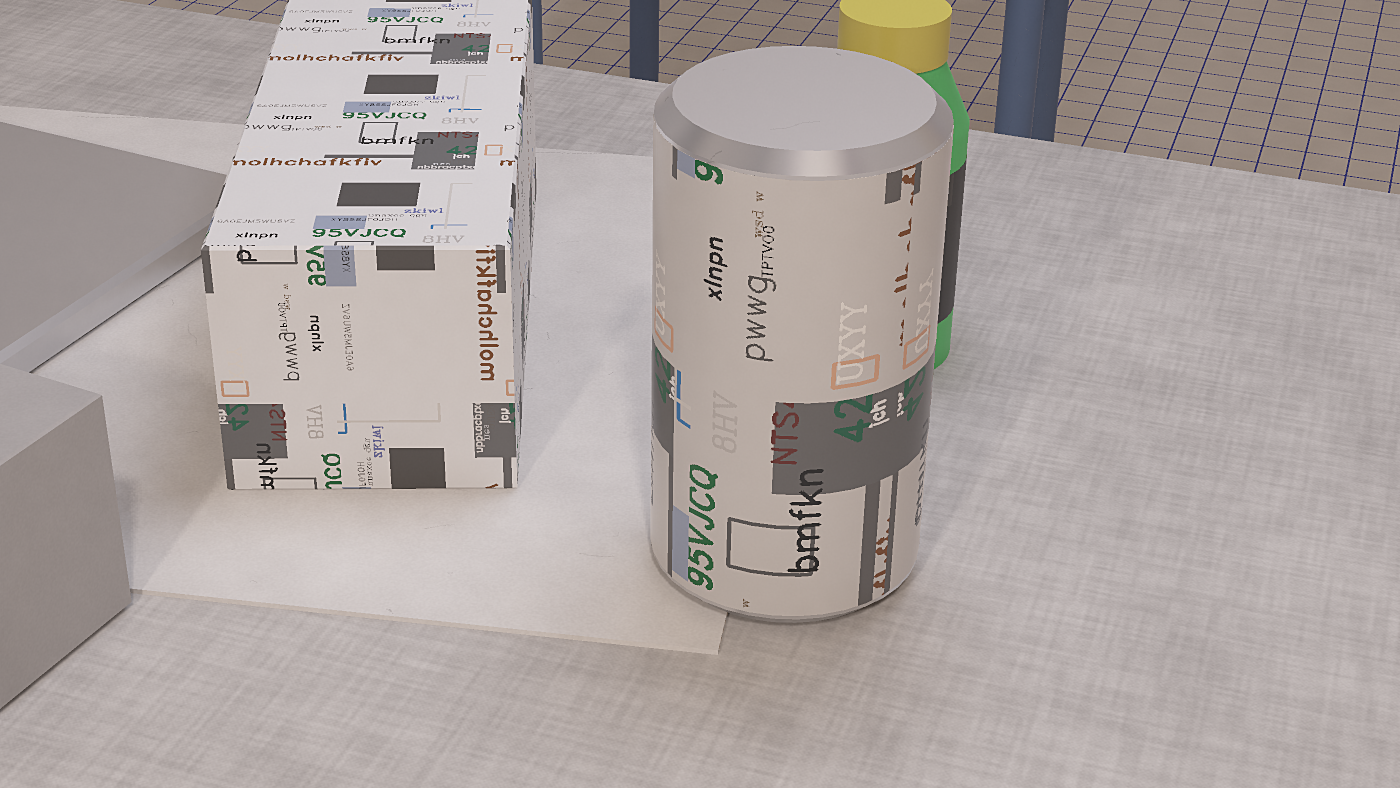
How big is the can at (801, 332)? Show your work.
Physical size ≈ 13.3 cm
Edges: (799, 622), (804, 46)
Apparent size = sqrt((804 - 799)^2 + (622 - 46)^2) = 576 px
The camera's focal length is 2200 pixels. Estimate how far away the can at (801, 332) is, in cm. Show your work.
Depth = focal length * physical size / apparent size = 2200 * 13.3 / 576 = 50.8 cm
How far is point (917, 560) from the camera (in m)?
0.545
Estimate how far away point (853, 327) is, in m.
0.476
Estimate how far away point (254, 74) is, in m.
0.802
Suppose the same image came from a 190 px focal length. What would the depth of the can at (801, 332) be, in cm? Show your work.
Depth = focal length * physical size / apparent size = 190 * 13.3 / 576 = 4.4 cm
